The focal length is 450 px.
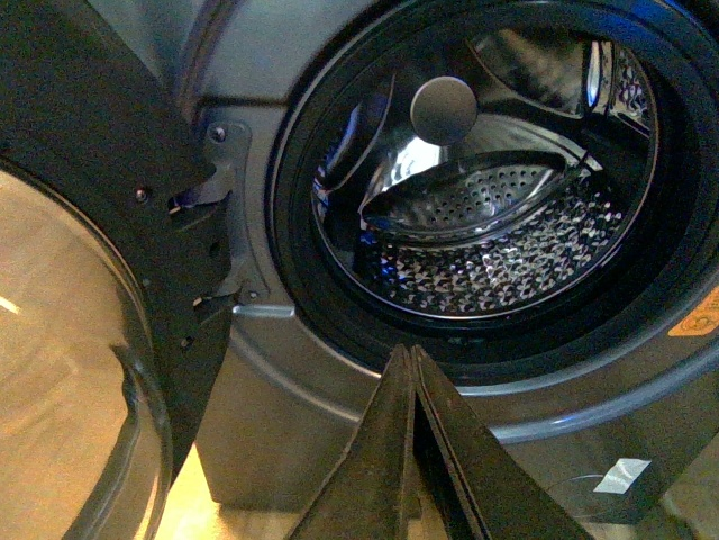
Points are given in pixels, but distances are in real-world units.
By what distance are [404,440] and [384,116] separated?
71.3 cm

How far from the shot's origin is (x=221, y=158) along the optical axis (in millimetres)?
319

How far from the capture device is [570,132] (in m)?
0.742

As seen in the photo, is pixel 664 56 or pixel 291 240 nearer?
pixel 664 56

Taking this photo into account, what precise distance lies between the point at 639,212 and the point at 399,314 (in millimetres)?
256

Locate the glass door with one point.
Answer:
(67, 372)

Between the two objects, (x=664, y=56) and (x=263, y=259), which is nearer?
(x=664, y=56)

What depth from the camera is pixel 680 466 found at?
52.0 centimetres

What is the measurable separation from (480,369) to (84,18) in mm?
416

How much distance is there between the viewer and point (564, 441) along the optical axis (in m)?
0.492

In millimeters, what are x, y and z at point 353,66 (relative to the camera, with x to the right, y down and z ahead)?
(-3, -133, 284)

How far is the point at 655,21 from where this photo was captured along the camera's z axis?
0.882 ft

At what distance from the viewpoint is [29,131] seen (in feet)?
0.626

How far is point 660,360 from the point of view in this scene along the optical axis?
42.7 centimetres

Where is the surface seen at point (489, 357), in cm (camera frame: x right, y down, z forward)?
(13.5, 8.3, 46.2)

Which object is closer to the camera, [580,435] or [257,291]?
[257,291]

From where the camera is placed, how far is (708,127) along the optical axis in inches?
12.25

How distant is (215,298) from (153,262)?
0.293 ft
